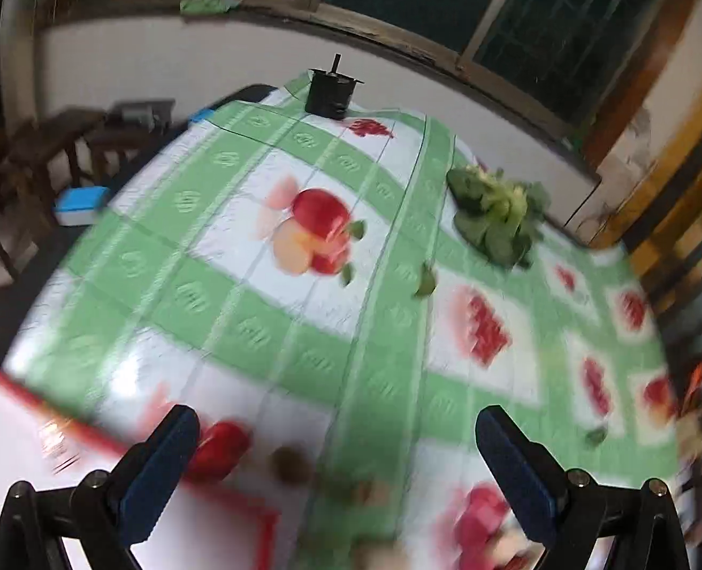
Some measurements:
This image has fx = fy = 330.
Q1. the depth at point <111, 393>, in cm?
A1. ~14.8 cm.

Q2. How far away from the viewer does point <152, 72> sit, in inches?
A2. ~37.3 in.

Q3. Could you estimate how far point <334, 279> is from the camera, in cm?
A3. ~26.1 cm.

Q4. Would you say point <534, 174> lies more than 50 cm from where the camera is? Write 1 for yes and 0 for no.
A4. 1

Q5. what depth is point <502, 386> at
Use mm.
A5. ~261 mm.

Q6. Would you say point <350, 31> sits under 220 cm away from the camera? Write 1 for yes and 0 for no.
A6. 1

